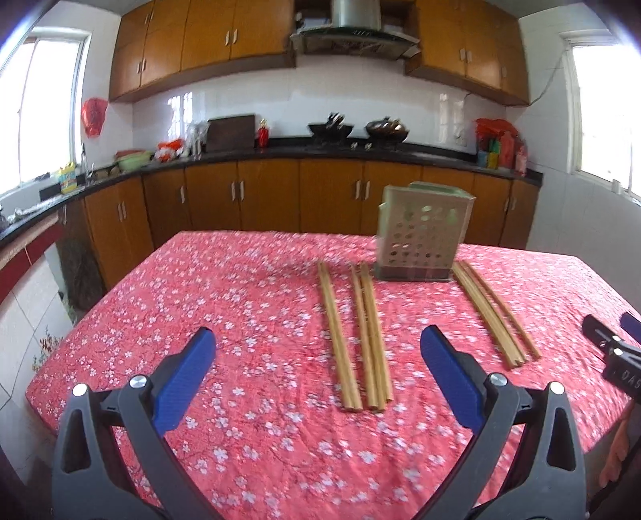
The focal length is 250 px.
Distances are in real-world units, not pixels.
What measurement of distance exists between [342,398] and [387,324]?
118mm

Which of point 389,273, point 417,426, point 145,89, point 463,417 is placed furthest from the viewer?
point 145,89

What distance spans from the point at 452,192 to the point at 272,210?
1283mm

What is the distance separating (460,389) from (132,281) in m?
0.464

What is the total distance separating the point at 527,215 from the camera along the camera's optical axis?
147.1cm

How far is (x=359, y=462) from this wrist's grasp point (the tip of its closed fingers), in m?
0.121

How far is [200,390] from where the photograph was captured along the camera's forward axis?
188 millimetres

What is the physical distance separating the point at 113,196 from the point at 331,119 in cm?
150.2

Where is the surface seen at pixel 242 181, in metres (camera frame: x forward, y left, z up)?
(1.412, 0.475, 0.491)

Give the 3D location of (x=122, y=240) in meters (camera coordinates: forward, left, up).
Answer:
(1.224, 1.284, 0.135)

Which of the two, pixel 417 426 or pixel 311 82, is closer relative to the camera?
pixel 417 426

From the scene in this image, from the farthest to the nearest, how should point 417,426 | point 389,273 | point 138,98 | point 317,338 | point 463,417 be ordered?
point 138,98 → point 389,273 → point 317,338 → point 417,426 → point 463,417

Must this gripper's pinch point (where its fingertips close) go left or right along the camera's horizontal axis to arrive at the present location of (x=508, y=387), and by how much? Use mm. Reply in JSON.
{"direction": "right", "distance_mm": 64}

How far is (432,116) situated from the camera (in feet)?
5.534

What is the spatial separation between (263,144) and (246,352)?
185.4 centimetres

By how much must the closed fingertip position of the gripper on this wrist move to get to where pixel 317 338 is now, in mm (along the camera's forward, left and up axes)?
(133, 2, -50)

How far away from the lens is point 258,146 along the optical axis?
177.3 cm

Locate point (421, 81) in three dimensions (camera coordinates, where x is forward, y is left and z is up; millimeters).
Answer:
(1543, -867, 1535)

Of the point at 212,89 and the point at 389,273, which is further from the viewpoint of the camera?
the point at 212,89

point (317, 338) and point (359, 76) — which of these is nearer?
point (317, 338)

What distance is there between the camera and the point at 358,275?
0.384m

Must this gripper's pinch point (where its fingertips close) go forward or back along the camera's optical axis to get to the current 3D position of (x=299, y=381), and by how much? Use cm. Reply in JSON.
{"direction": "forward", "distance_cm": 7.9}

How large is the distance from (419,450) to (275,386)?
0.461 feet

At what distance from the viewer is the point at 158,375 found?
0.067 meters

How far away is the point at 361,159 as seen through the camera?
1.358m

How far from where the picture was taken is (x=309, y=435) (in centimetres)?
16.0

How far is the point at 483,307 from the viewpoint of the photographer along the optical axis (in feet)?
0.973
